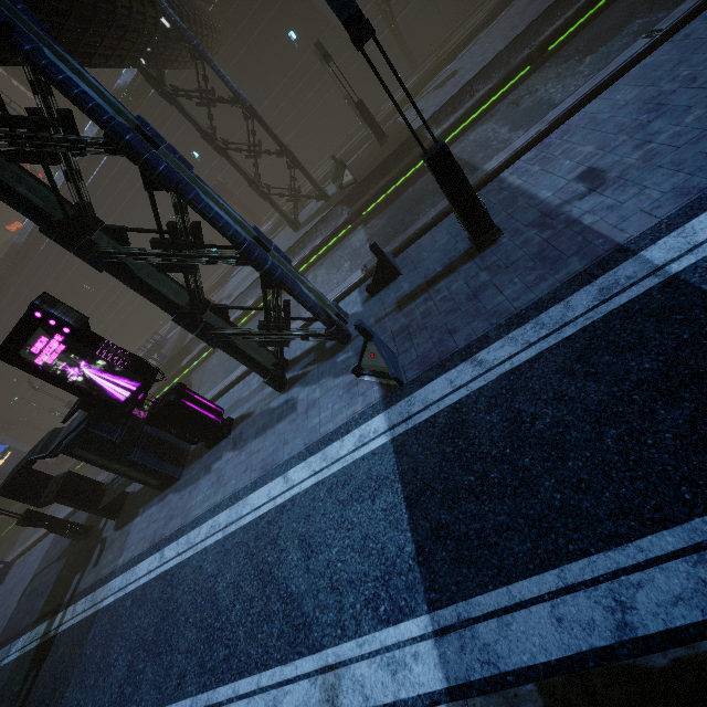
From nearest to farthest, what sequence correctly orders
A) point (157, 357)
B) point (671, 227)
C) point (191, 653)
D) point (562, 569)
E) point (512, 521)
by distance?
point (562, 569), point (512, 521), point (671, 227), point (191, 653), point (157, 357)

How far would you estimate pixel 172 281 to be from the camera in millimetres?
9328

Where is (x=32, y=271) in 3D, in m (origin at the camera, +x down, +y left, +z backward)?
(-8.05, 31.38, -34.56)

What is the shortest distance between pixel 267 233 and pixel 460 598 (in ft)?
90.6

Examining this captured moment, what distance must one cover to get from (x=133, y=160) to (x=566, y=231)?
27.6 feet

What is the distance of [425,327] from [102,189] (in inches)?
1397

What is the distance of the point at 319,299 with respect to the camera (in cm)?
988

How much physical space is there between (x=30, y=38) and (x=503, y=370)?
31.4 ft

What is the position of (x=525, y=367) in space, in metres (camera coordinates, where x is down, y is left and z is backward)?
(0.22, -2.79, -5.75)

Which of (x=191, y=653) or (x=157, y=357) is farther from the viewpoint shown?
(x=157, y=357)

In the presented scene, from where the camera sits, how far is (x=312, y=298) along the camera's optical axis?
920cm

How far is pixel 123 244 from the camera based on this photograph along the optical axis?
8.62 metres

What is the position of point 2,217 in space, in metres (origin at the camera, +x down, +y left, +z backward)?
(-22.99, 59.10, -59.56)

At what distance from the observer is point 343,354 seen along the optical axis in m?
9.74

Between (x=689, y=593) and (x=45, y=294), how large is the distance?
12300 mm

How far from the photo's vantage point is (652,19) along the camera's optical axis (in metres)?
11.3

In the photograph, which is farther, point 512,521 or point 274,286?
point 274,286

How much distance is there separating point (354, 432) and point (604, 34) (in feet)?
55.1

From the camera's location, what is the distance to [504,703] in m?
3.62

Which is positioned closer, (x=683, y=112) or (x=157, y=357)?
(x=683, y=112)

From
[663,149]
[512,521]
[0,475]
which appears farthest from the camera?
[0,475]

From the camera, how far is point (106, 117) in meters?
6.36

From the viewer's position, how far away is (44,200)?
7727 millimetres
